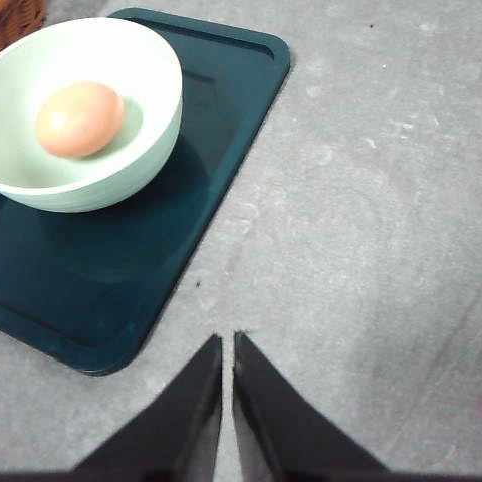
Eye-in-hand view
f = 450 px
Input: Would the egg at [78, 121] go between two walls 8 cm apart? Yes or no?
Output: Yes.
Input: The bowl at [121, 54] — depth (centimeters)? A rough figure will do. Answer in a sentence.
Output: The range from the camera to the bowl at [121, 54] is 30 cm.
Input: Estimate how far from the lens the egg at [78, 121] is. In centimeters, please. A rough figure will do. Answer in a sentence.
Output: Relative to the camera, the egg at [78, 121] sits at a depth of 28 cm.
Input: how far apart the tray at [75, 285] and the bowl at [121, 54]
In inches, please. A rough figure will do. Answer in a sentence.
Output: The estimated distance from the bowl at [121, 54] to the tray at [75, 285] is 6 in.
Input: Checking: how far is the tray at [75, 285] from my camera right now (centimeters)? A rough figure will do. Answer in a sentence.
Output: Looking through the camera, the tray at [75, 285] is about 27 cm away.
